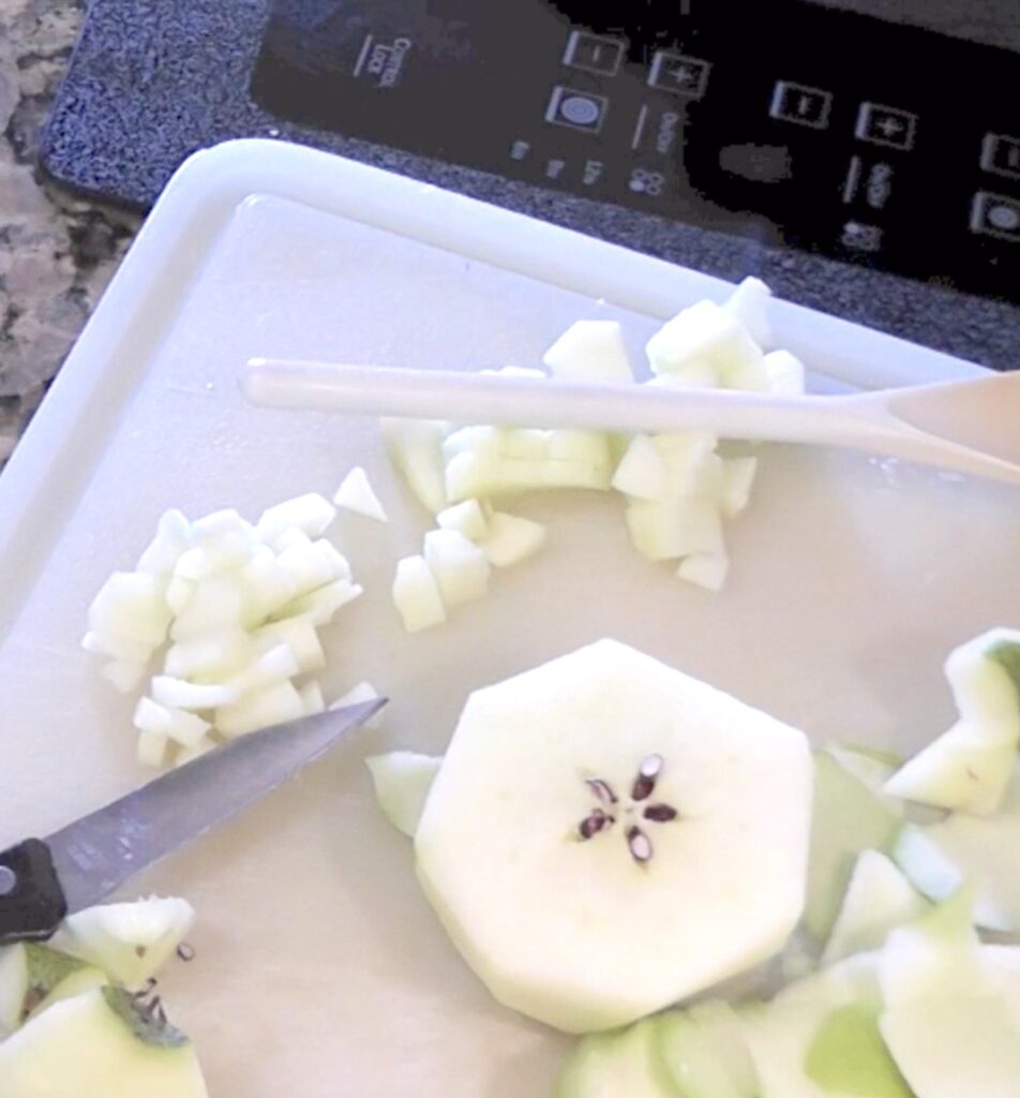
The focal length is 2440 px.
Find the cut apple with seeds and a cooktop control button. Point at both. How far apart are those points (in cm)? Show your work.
Cut apple with seeds: pixel (615, 837), depth ~ 41.8 cm
Cooktop control button: pixel (575, 108), depth ~ 53.5 cm
Difference across the image ~ 14.6 cm
Depth difference = 53.5 - 41.8 = 11.7 cm
Total distance = sqrt(difference across the image**2 + depth difference**2) = sqrt(14.6**2 + 11.7**2) = 18.7 cm
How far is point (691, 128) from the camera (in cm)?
53.4
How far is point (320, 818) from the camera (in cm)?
44.4
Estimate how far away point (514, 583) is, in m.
0.471
